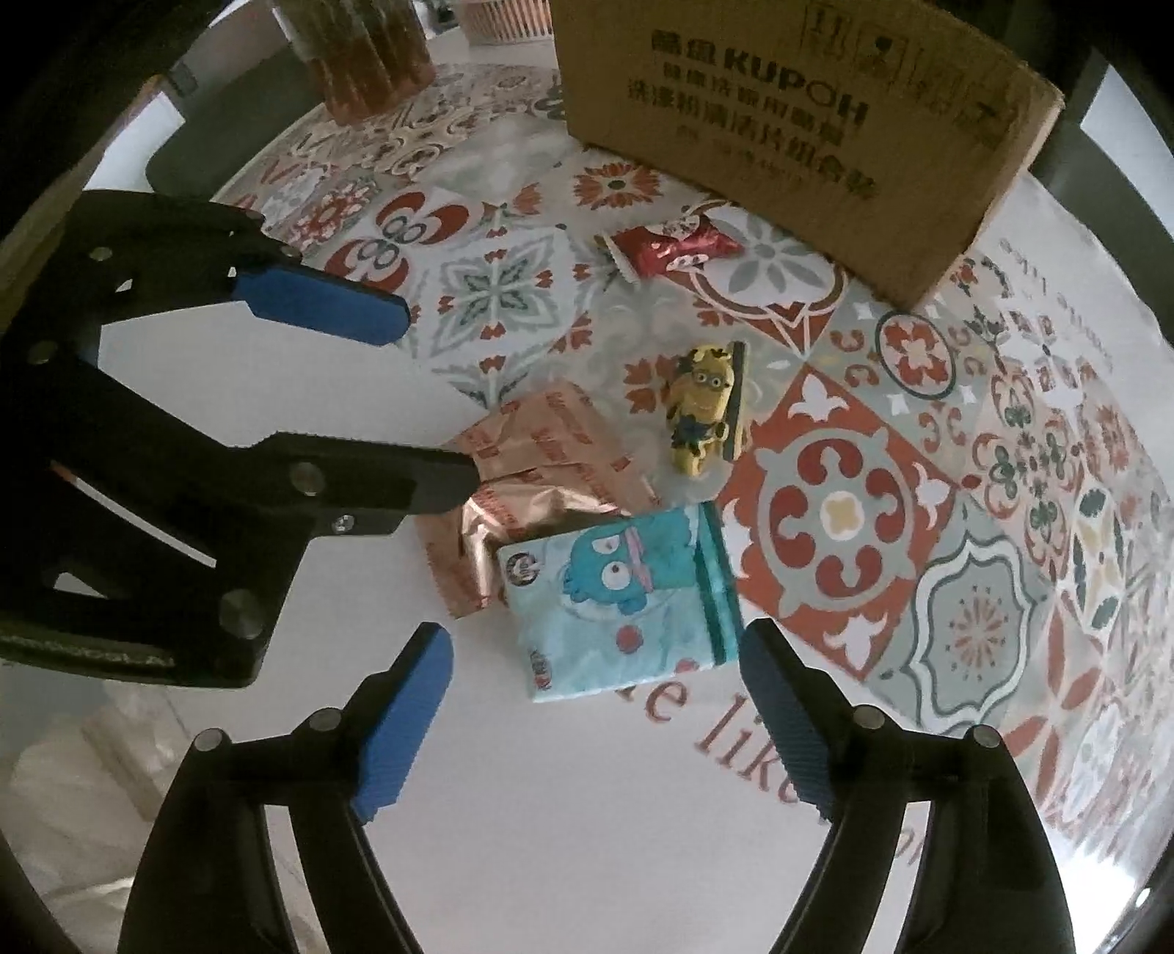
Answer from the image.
### Could you tell me how far apart the blue tissue pack at 633,601 and the red wrapper at 687,243 really are (centimeters)? Reply in plain English.
~15 cm

### So how far away from us is the blue tissue pack at 633,601 in this picture (centimeters)? Reply in plain English.
Roughly 13 cm from the viewpoint.

### Planning a pinch grasp: is the blue tissue pack at 633,601 narrower than the 3.8 cm finger gap? Write 1 for yes and 0 for no.
0

